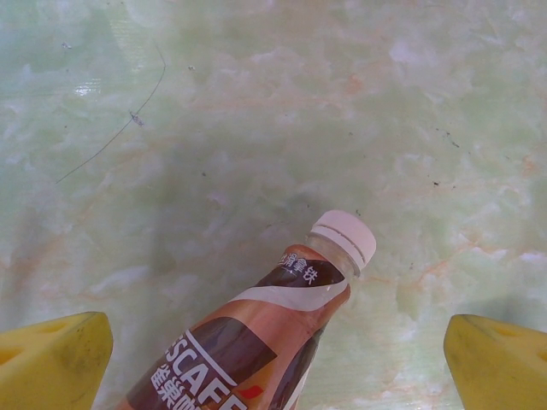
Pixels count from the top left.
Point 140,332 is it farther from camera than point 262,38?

No

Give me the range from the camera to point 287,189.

That's 7.5 inches.

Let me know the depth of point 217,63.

8.0 inches.

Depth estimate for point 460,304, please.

About 7.4 inches from the camera.

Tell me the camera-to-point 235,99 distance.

Maybe 7.8 inches.

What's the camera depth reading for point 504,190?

8.1 inches, roughly.

